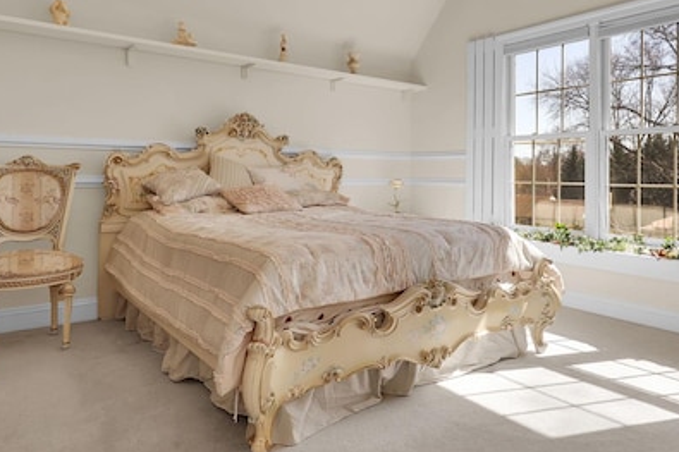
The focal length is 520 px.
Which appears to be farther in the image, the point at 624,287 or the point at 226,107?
the point at 226,107

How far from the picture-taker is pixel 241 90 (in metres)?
4.97

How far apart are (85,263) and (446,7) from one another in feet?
13.9

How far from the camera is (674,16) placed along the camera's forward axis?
347 cm

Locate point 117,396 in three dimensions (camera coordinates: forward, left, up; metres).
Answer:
(2.88, 1.07, -0.83)

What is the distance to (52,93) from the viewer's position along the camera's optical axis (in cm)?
413

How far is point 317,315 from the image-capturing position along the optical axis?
2394mm

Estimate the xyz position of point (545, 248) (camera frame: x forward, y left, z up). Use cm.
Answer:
(446, -185, -20)

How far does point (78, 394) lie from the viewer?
115 inches

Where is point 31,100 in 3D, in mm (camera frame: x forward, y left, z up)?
(4062, 2193, 933)

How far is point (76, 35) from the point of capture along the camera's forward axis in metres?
4.04

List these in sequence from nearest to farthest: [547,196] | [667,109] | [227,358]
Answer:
[227,358]
[667,109]
[547,196]

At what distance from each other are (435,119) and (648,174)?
2.44m

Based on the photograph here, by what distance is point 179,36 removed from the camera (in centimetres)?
447

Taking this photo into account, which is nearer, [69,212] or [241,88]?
[69,212]

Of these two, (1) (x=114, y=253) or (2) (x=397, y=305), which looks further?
(1) (x=114, y=253)

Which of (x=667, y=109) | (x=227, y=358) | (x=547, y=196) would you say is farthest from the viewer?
(x=547, y=196)

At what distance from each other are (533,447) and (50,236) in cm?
341

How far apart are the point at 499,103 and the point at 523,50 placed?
1.86 ft

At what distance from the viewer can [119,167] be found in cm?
430

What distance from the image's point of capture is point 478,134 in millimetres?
5122

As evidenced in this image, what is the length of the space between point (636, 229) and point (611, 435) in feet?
7.67

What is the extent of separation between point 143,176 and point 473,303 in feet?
9.51
